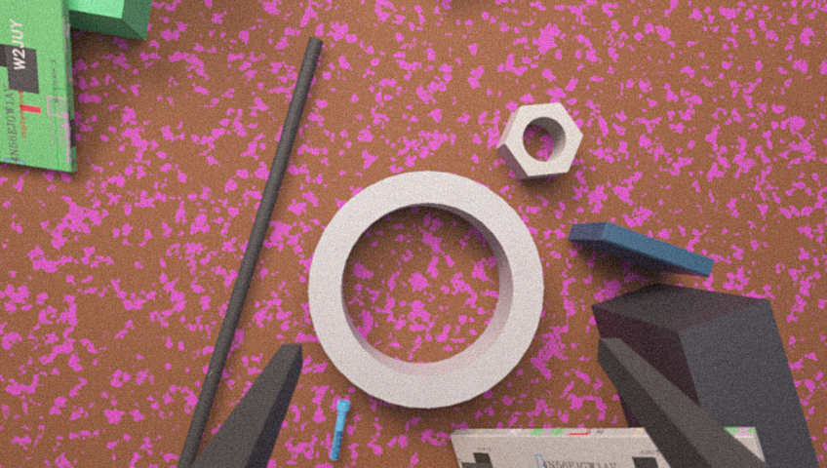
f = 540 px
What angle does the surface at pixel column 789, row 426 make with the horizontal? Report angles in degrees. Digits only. 0
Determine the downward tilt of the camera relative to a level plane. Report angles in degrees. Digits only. 85
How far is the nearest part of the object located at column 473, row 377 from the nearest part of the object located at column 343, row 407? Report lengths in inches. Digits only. 0.5
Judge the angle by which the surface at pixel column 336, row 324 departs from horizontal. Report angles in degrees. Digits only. 0
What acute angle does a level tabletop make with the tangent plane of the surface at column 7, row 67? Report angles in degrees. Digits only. 22
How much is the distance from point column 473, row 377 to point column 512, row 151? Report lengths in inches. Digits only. 4.1
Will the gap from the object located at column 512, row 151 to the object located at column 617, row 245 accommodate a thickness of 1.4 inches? No.
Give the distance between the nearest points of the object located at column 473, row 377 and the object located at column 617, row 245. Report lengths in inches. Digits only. 0.9
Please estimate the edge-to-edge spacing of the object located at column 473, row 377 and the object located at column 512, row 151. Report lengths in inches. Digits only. 0.7
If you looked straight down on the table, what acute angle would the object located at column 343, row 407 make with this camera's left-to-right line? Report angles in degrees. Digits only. 80
